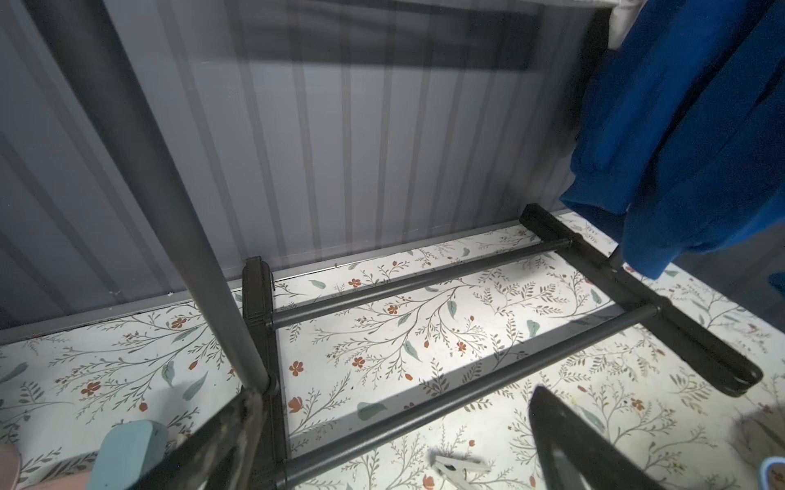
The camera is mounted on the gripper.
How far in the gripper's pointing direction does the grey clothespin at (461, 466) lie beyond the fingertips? Estimated 89 millimeters.
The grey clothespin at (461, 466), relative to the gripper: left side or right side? Right, as far as I can tell.
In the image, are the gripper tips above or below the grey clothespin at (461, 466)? In the image, the gripper tips are above the grey clothespin at (461, 466).
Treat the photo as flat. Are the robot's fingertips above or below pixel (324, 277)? In the photo, the robot's fingertips are below pixel (324, 277).
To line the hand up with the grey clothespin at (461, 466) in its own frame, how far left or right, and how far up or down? Shift 69 millimeters right and 221 millimeters down.
